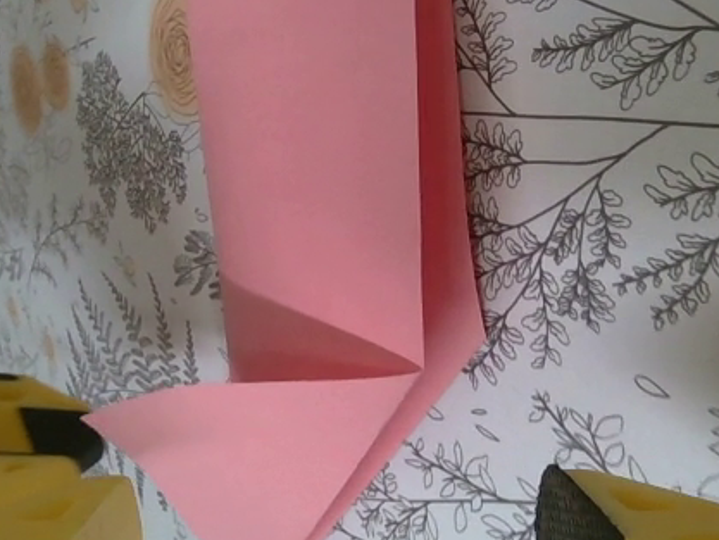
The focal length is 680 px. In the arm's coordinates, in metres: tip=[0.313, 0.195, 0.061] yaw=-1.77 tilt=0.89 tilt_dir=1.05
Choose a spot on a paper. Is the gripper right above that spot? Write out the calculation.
Paper: at (319, 14)
Going straight down, the gripper lands at: (544, 402)
Offset right in the picture ≈ -0.054 m
Offset up in the picture ≈ 0.075 m
Picture right, in the arm's axes = (cos(yaw), sin(yaw)) = (cos(-1.77), sin(-1.77)) = (-0.198, -0.980)
Picture up, in the arm's axes = (-sin(yaw), cos(yaw)) = (0.980, -0.198)
Move = offset right × picture right + offset up × picture up = -0.054 × (-0.198, -0.980) + 0.075 × (0.980, -0.198) = (0.084, 0.038) m
Goal = tip + move = (0.313, 0.195) + (0.084, 0.038) = (0.397, 0.233) m
Length of the move = √(0.084² + 0.038²) = 0.092 m
Lined up (within 0.02 m)? 0.092 ≥ 0.02, so no
